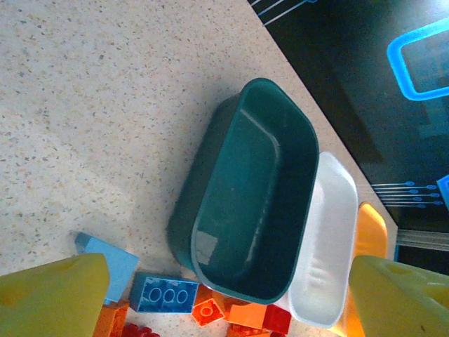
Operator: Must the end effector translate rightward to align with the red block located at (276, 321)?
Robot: Yep
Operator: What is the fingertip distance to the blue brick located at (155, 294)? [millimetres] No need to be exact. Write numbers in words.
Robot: Two hundred two millimetres
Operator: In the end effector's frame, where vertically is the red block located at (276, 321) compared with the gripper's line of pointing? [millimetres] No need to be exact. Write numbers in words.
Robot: Two hundred eighty-eight millimetres down
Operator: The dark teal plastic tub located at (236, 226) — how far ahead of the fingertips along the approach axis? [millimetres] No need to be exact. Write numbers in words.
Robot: Two hundred sixteen millimetres
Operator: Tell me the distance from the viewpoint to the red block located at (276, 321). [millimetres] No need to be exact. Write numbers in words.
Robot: Three hundred seventy-seven millimetres
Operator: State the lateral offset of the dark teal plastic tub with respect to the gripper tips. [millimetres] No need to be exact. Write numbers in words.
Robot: Ten millimetres to the right
